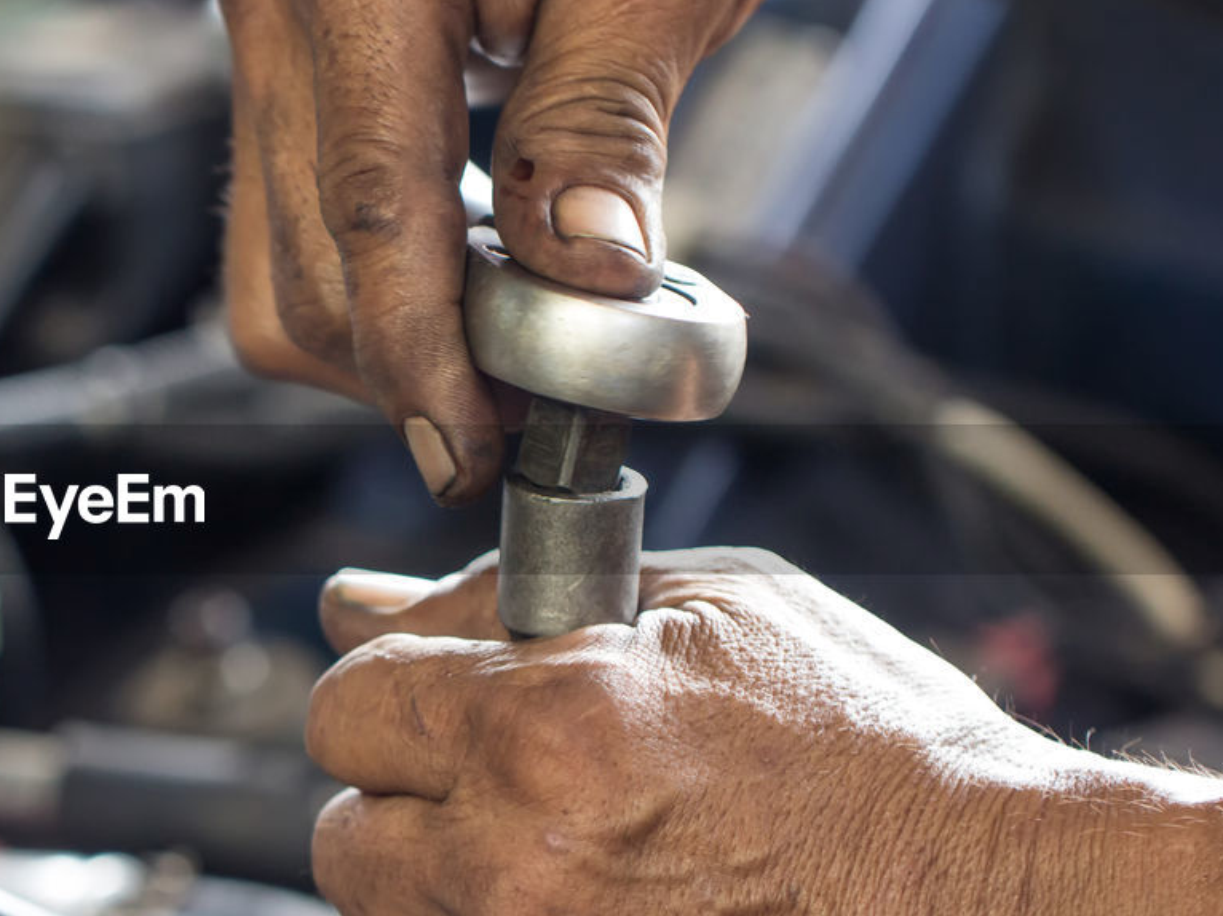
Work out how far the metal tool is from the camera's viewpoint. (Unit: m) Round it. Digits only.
0.49
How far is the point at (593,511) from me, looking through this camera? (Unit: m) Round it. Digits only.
0.50
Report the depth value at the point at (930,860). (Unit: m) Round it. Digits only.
0.49
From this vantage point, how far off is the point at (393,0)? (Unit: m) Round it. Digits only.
0.54
